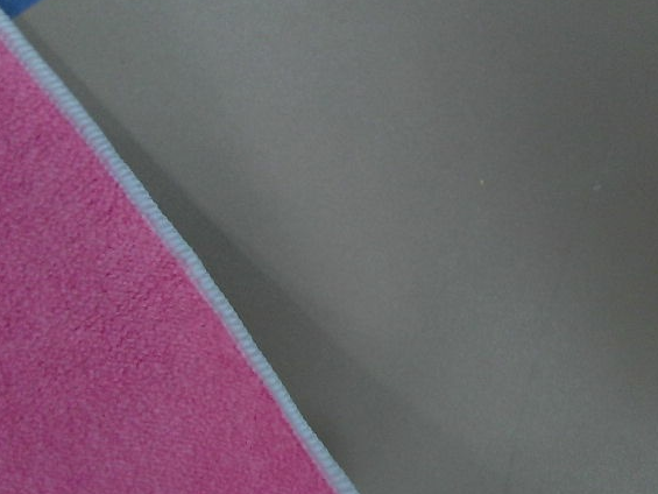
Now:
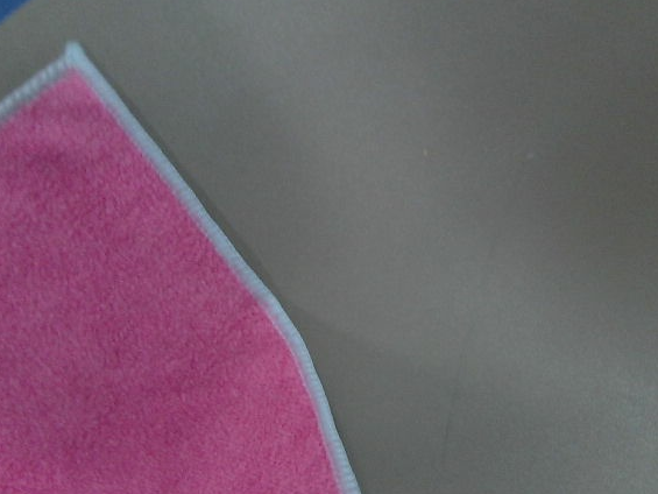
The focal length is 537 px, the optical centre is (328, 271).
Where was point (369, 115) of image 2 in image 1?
[390, 54]
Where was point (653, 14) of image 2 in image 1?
out of view
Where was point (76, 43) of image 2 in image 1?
out of view
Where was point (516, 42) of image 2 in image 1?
out of view
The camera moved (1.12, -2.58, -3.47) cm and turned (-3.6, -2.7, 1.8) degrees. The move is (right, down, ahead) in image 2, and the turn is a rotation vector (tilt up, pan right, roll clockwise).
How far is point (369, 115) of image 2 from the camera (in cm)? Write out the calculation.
In image 1: (390, 54)
Lens distortion: small
With the camera's turn undone = (390, 54) rotated by (3.6, 2.7, -1.8) degrees = (410, 10)
Disparity in y = 10 − 115 = -105 px
Pixels from centre = 10 − 271 = -261 px
Depth = (focal length × move down − pixels from centre × move ahead) ÷ disparity = (537 × (-2.58) − (-261) × (-3.47)) ÷ (-105) = (-1385.46 − 905.67) ÷ (-105) = -2291.13 ÷ (-105) = 21.8 cm
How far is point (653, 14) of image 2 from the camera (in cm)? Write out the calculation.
In image 1: out of view, so can't triangulate
Estimated depth ≈ 21.5 cm
